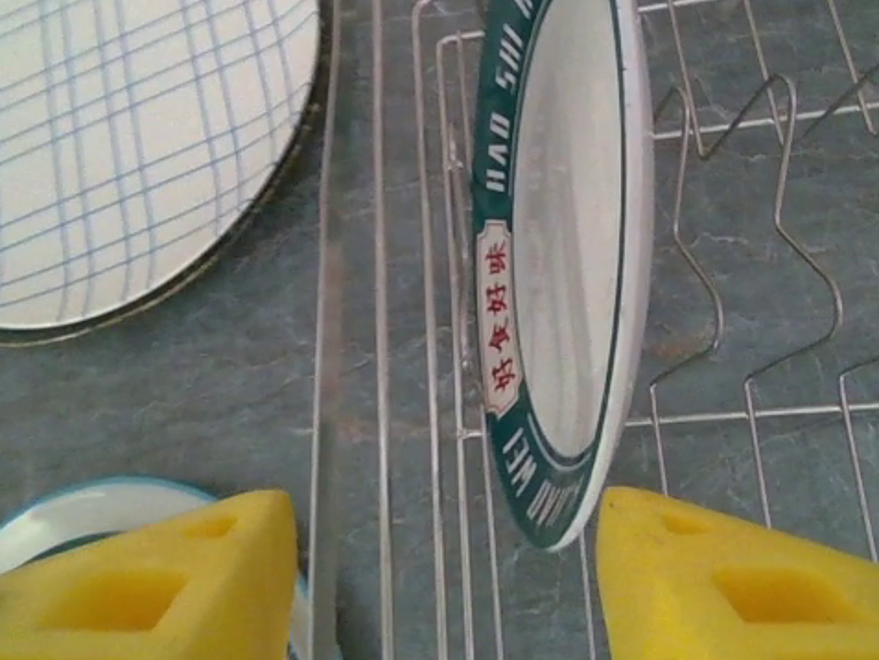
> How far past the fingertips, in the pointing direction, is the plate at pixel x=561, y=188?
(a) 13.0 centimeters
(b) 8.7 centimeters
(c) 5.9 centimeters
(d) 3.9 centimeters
a
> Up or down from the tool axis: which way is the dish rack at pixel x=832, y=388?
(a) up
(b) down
b
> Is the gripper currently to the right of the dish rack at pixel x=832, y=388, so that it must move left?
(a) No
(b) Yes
a
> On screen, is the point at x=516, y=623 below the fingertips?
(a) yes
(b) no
a
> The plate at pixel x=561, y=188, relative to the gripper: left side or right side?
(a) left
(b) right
b
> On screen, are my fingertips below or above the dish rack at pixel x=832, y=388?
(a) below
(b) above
a
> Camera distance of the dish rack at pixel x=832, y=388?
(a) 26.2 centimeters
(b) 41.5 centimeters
a
